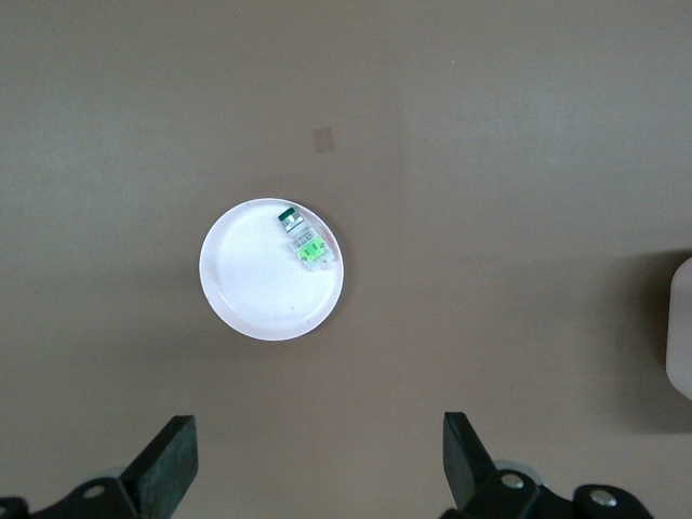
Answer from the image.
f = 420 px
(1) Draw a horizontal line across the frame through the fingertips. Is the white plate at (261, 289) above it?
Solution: Yes.
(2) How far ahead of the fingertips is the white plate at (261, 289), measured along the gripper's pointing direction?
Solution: Still 15.6 inches.
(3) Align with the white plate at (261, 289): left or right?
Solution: Left, no doubt.
